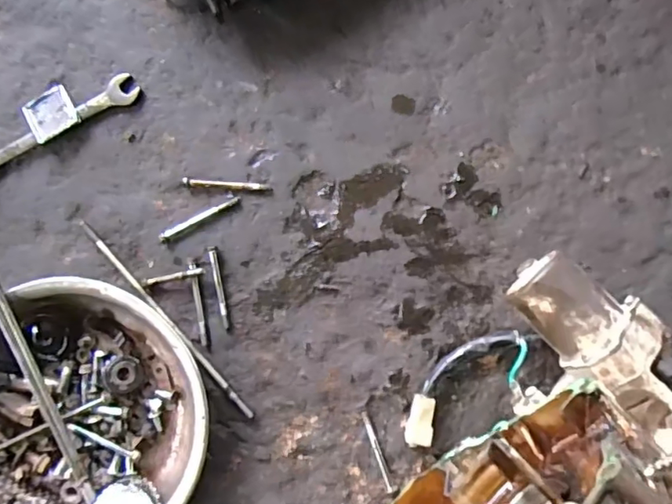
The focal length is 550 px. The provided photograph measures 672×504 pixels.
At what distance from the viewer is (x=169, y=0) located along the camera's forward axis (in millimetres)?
446

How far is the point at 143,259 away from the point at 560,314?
316mm

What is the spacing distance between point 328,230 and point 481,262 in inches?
4.75

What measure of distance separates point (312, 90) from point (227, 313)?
189 millimetres

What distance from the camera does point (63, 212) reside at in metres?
0.454

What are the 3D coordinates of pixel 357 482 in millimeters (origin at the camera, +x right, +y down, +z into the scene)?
(16, 178, 434)

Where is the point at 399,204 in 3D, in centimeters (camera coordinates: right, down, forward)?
(4.9, -3.7, 42.9)

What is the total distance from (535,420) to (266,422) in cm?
20.0

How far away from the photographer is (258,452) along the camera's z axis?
43.5cm

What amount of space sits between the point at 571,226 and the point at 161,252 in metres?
0.318

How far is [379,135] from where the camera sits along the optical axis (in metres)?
0.432

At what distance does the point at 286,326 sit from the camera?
1.436 feet

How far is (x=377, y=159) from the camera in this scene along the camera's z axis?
43.1cm

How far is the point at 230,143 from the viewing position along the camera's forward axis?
1.443 feet

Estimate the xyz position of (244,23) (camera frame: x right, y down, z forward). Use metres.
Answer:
(-0.074, -0.184, 0.440)

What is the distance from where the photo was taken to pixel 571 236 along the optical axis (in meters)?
0.418

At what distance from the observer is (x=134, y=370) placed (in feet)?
1.422

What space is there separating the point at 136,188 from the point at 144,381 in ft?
0.504
